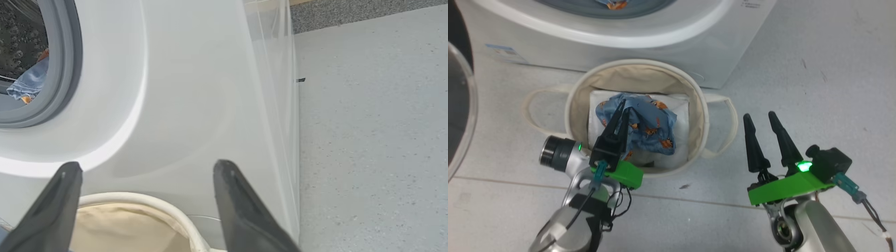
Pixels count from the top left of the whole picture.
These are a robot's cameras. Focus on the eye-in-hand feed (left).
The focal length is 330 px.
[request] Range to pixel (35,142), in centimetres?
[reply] That's 41.0 centimetres.
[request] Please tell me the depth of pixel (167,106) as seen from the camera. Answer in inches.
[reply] The depth is 11.9 inches.
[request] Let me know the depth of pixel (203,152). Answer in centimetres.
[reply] Its depth is about 34.4 centimetres.
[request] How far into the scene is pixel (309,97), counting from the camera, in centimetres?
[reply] It's roughly 77.9 centimetres from the lens.
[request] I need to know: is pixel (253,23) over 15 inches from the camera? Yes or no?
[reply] no
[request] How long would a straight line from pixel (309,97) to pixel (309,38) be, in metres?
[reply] ~0.240 metres
